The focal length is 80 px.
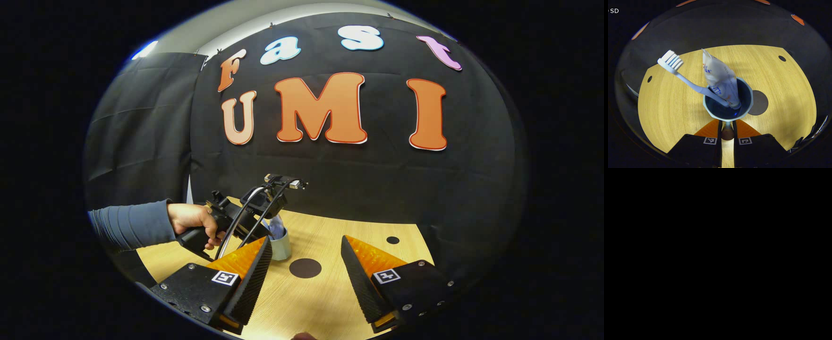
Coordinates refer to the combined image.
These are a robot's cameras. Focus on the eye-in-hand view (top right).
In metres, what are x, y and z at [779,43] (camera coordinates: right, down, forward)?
(0.414, -0.339, 0.326)

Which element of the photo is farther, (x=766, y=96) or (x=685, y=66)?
(x=685, y=66)

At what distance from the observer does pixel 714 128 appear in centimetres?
9.7

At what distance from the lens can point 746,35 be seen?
1.007 feet

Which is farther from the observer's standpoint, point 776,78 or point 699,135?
point 776,78

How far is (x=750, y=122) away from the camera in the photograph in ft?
0.66

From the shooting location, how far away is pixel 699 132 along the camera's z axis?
81mm

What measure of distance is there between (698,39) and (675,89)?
0.990 ft

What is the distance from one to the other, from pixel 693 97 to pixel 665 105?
160 millimetres

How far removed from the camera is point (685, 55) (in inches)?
15.74

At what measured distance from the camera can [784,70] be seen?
0.28 meters

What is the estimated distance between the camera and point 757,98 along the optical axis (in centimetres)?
23.9

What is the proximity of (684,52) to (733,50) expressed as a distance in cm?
29.9

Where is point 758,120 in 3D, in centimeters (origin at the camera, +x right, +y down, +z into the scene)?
(12.7, 14.3, 19.9)

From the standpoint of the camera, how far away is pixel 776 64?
30.5 centimetres

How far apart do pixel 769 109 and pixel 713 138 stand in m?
0.24

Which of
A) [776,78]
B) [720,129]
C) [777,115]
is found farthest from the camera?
[776,78]
